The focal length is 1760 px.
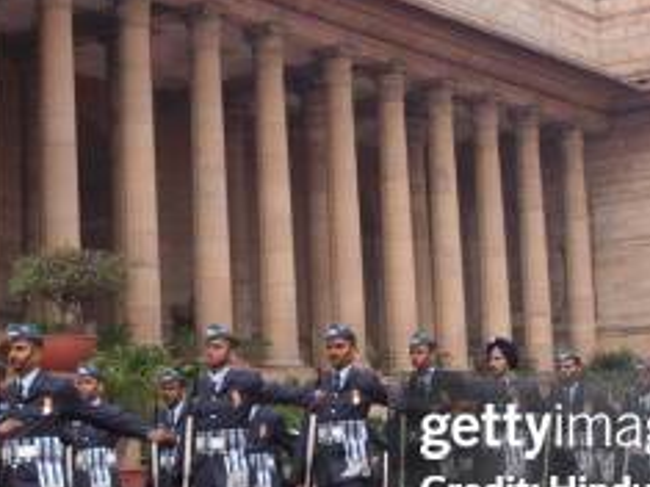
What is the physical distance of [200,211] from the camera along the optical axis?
33.2 meters

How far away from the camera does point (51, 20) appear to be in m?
30.5

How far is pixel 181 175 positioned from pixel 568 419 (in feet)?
84.3

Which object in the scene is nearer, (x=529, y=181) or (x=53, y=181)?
(x=53, y=181)

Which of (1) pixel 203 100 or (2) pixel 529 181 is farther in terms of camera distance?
(2) pixel 529 181

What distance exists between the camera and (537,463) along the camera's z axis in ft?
52.4

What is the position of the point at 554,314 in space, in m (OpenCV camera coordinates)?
(6.08, 1.88, 47.04)

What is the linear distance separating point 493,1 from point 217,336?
103 ft

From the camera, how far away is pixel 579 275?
150ft

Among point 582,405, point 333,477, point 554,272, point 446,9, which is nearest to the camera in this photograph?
point 333,477

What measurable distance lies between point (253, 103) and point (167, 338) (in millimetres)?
7841

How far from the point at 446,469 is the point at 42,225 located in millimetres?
17167

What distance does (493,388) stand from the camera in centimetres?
1519

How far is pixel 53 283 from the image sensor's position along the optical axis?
83.4 ft

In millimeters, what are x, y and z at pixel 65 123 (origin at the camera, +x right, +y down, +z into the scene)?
(-4546, -2105, 30588)

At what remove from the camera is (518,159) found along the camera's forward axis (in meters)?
44.3

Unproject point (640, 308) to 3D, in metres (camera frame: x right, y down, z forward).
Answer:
(8.24, 1.71, 46.50)

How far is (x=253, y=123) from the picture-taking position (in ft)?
133

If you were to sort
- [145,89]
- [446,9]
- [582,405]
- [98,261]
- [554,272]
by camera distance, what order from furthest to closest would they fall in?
[554,272] > [446,9] > [145,89] > [98,261] > [582,405]

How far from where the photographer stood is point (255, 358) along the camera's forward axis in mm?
33294

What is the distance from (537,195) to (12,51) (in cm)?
1410

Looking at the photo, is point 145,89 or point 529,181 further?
point 529,181

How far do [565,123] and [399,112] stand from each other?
26.4ft
